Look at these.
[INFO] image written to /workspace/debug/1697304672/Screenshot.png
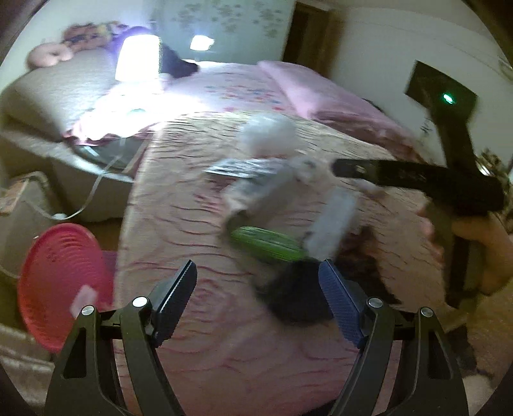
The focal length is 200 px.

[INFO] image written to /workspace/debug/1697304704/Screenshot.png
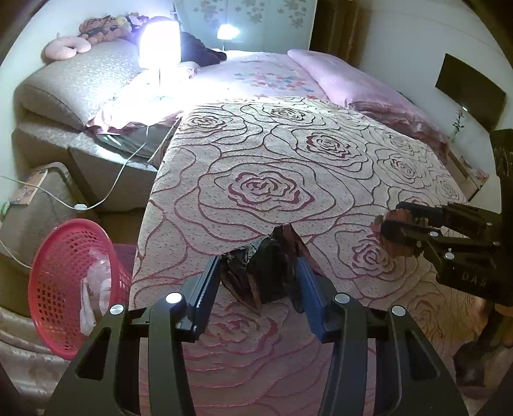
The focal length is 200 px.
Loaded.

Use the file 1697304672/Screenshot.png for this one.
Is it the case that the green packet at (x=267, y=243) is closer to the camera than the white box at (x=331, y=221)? yes
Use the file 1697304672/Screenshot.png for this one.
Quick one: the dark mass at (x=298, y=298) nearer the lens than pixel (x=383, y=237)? yes
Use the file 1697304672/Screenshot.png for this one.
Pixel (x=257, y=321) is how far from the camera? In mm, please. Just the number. 148
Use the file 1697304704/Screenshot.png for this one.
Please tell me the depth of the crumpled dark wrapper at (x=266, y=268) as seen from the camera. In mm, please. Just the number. 111
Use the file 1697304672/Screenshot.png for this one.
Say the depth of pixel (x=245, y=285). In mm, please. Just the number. 167
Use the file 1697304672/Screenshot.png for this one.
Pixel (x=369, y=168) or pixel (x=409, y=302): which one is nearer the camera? pixel (x=369, y=168)
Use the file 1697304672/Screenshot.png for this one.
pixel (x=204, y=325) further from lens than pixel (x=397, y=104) no
